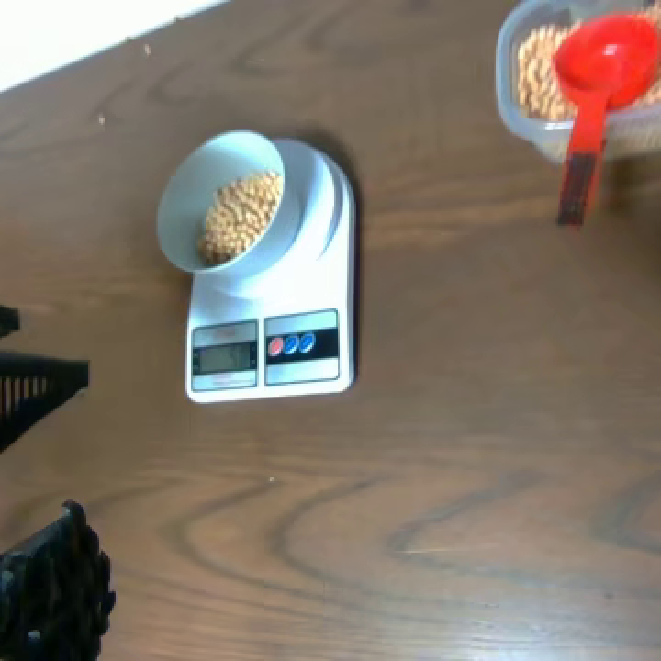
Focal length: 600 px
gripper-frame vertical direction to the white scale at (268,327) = down
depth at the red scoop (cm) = 38.7
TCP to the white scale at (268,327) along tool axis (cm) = 36.5
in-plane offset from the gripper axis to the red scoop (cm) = right 14.9, up 7.2
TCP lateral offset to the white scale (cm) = left 8.9
